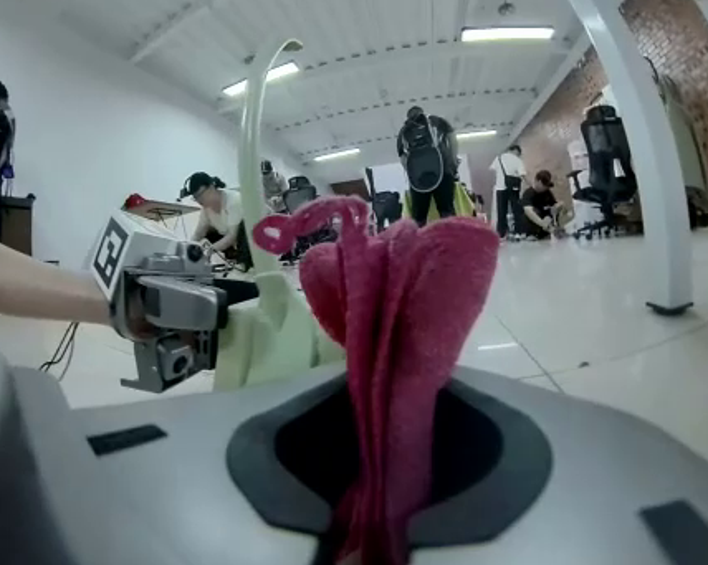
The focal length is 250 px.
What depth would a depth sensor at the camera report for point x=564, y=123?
2.47 m.
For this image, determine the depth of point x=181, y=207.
2.20 m.
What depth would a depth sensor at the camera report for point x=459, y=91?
3.40 m.
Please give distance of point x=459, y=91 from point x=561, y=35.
2.02 m.
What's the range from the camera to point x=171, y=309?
0.16 m.
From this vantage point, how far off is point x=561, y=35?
1.59 m.
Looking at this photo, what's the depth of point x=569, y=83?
2.01 m.
